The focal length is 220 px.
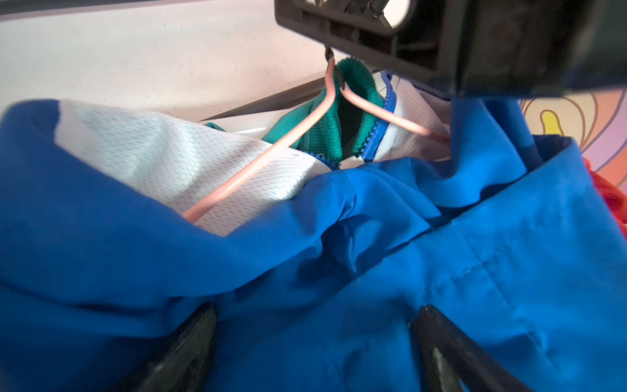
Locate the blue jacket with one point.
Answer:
(373, 244)

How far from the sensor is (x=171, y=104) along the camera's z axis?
8.97 inches

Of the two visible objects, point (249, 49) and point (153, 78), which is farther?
point (249, 49)

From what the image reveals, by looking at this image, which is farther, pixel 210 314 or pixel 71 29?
pixel 71 29

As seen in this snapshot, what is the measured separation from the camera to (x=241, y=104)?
0.258 meters

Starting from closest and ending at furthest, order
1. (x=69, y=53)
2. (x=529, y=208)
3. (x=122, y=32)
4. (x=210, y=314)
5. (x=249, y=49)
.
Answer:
1. (x=210, y=314)
2. (x=529, y=208)
3. (x=69, y=53)
4. (x=122, y=32)
5. (x=249, y=49)

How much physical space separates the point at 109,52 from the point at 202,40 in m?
0.092

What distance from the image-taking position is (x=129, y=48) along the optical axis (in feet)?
0.741

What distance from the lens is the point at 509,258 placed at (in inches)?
4.18

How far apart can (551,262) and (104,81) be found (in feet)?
1.170

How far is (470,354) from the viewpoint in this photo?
0.066 m

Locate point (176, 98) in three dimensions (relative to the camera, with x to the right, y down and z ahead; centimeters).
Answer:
(-14.6, -9.3, 23.1)

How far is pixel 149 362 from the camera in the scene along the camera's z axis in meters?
0.064

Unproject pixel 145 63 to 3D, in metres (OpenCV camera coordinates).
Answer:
(-0.176, -0.127, 0.228)

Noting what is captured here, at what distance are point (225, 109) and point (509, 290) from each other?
10.81 inches

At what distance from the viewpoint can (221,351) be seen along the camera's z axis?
0.092 meters

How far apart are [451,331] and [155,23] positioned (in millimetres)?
356

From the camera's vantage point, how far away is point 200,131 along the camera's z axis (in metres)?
0.100
